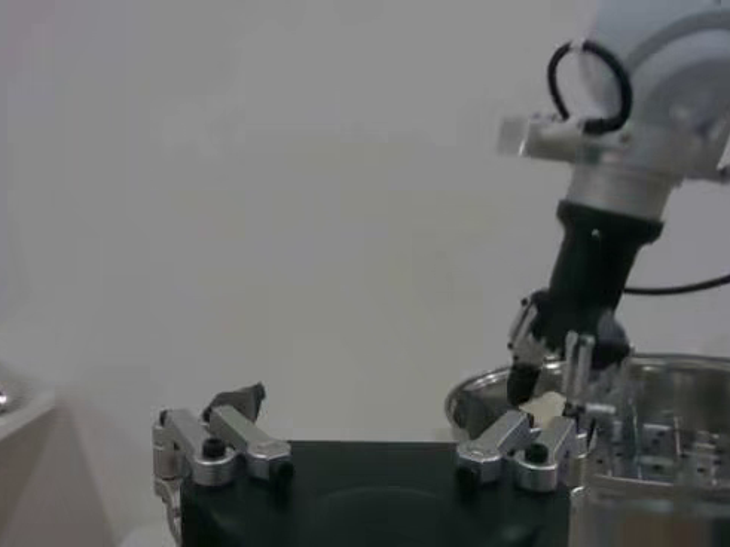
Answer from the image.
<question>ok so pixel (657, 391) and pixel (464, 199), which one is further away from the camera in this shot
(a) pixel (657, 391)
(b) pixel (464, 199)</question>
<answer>b</answer>
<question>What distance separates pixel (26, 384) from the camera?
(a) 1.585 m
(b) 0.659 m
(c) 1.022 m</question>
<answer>b</answer>
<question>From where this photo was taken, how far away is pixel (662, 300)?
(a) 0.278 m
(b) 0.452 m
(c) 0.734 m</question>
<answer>c</answer>
